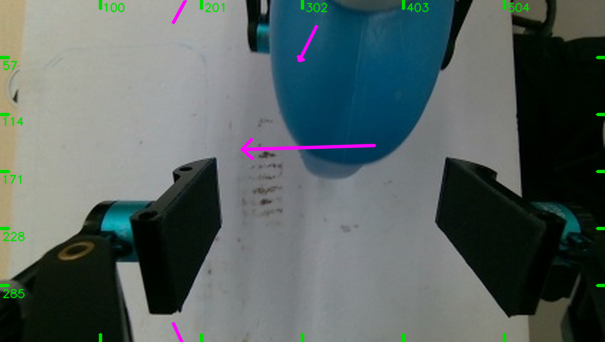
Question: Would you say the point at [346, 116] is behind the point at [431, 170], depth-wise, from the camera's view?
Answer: No

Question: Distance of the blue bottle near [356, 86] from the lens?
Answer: 9.0 cm

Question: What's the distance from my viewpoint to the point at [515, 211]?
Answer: 7.2 cm

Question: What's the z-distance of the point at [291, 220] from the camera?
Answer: 29.5 cm

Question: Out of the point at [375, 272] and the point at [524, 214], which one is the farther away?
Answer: The point at [375, 272]

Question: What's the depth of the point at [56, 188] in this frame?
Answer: 31.4 cm

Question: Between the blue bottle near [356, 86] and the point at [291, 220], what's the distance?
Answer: 21.9 cm

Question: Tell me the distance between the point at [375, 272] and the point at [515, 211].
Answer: 23.3 cm

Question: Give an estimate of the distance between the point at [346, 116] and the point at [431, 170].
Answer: 22.6 cm

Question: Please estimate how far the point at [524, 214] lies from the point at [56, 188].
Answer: 38.9 cm

